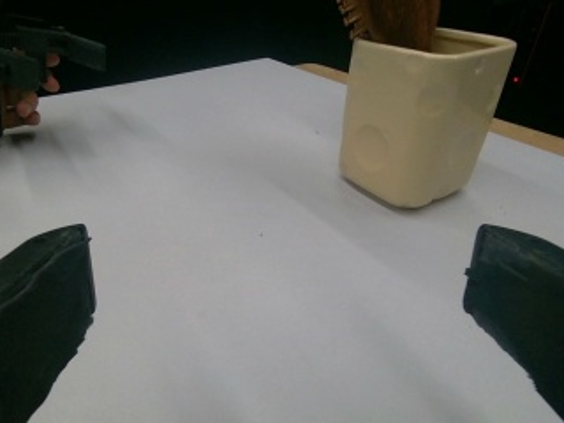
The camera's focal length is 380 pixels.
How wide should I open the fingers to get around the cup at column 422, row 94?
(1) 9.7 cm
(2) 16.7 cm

(1) 9.7 cm

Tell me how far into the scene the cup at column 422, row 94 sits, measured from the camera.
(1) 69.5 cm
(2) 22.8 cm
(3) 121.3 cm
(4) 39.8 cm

(2) 22.8 cm

